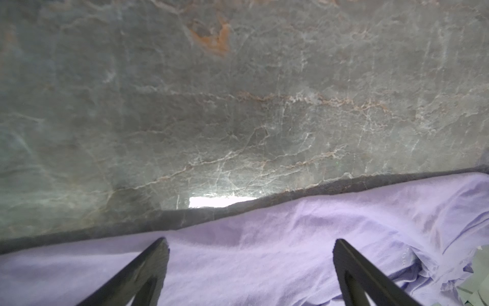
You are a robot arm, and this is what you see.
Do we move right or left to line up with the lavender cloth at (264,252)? right
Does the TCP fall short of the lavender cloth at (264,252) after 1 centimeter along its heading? yes
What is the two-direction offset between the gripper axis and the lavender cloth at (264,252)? right: 1.3 cm, down: 3.9 cm
